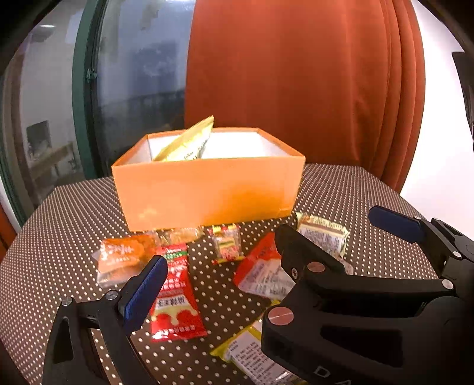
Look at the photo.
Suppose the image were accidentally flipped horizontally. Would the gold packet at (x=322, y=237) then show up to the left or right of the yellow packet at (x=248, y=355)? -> Left
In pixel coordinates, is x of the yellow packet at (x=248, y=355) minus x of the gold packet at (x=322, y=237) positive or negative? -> Negative
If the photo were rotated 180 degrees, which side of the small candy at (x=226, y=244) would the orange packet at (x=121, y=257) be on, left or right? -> Right
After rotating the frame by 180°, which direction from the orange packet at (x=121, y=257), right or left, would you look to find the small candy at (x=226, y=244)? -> Left
